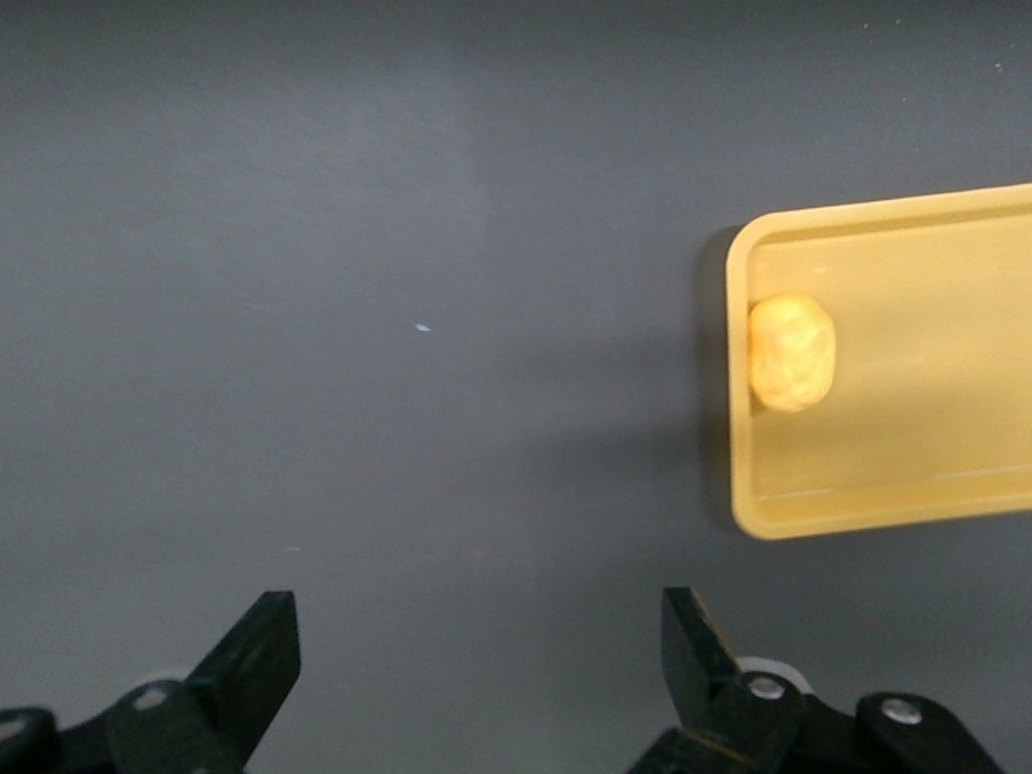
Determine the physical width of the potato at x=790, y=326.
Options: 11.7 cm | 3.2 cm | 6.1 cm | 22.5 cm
6.1 cm
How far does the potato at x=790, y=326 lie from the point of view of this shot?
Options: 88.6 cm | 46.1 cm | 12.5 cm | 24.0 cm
46.1 cm
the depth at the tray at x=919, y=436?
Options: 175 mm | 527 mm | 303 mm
527 mm
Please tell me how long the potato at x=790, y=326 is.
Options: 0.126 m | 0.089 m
0.089 m
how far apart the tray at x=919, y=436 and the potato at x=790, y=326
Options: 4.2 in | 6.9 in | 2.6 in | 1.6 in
6.9 in
